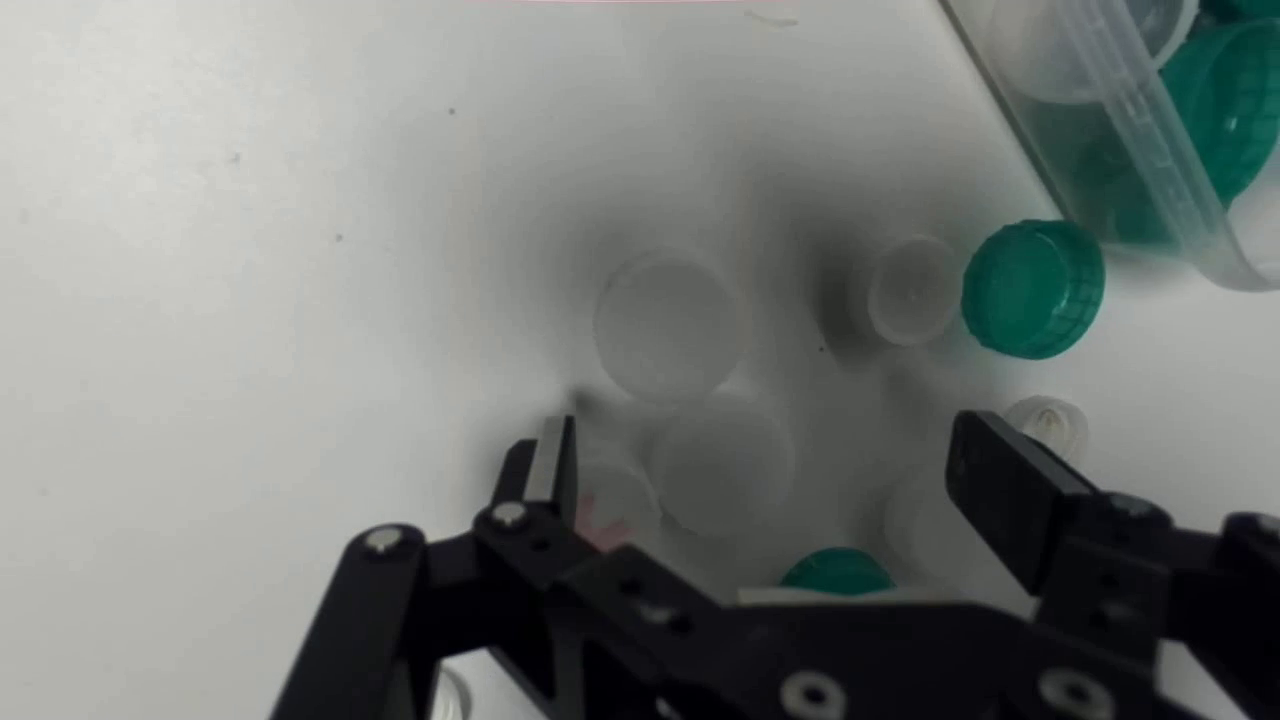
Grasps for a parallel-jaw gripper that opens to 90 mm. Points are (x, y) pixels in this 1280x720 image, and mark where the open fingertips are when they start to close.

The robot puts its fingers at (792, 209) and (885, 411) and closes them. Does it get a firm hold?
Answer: No

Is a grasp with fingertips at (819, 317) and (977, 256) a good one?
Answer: Yes

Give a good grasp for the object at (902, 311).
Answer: [[872, 382], [931, 195]]

